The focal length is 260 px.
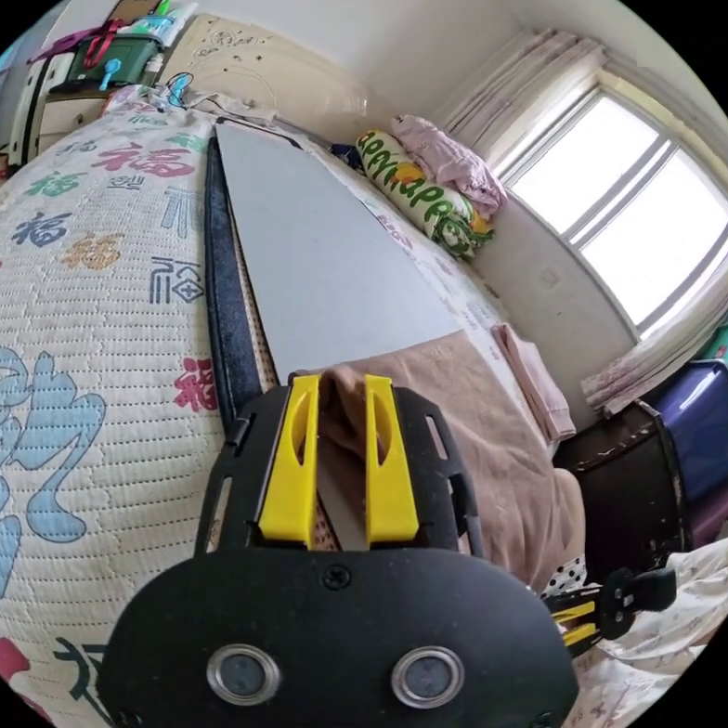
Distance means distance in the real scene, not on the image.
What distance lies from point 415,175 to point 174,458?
5.687 feet

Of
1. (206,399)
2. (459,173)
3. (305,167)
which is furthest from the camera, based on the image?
(459,173)

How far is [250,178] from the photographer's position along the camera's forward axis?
466 millimetres

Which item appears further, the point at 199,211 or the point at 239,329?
the point at 199,211

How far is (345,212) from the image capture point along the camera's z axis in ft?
2.119

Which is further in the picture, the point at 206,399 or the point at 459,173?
the point at 459,173

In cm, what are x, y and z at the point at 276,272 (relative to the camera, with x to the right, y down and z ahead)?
(-11.5, -12.3, 32.4)

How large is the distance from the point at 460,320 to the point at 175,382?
68.9 cm

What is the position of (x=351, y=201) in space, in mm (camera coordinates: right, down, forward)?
(-32, -533, 764)

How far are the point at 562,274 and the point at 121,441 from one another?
1965 mm

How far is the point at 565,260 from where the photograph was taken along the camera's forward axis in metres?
1.307

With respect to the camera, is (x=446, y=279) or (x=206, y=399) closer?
(x=206, y=399)

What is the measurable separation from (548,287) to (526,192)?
94.6cm

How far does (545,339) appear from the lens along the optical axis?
4.721ft

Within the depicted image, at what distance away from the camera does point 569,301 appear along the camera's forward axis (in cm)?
131.5

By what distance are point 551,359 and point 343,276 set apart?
156.4 cm

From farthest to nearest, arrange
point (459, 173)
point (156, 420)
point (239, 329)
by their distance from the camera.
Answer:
point (459, 173) → point (239, 329) → point (156, 420)

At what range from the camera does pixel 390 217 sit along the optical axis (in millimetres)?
1079

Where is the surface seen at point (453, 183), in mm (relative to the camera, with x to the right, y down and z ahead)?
(534, -1039, 1265)

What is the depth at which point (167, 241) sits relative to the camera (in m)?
0.251

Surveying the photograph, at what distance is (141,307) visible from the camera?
0.635 ft

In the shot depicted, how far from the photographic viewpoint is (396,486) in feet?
0.237

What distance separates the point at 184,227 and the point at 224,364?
238 mm
